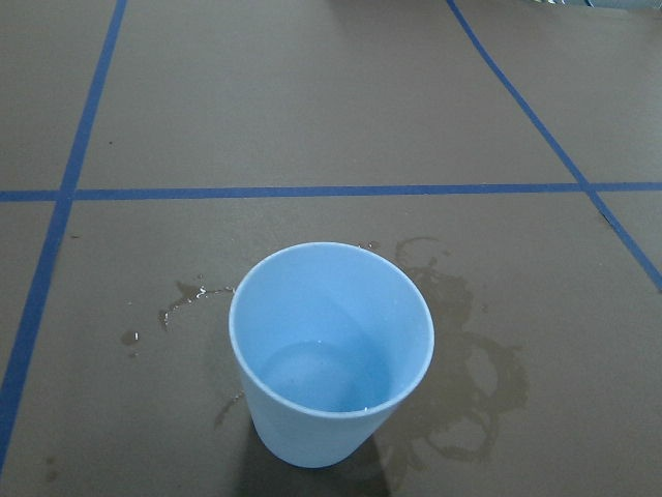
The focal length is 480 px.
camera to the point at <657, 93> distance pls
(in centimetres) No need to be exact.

54 centimetres.

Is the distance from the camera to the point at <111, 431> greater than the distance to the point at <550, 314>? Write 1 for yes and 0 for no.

0

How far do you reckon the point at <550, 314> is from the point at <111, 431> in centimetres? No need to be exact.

26 centimetres.

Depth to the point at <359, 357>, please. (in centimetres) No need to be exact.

24 centimetres.

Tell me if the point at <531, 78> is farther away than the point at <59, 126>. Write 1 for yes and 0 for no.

1

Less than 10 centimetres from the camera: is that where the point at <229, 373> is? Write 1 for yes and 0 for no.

0

